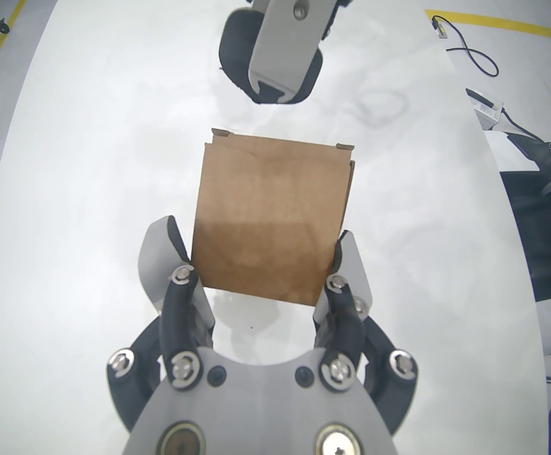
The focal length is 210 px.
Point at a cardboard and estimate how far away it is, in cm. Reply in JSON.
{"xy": [272, 199], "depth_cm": 10.9}
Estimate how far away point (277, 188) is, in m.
0.109
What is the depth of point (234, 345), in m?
0.178
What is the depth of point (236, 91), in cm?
23.6
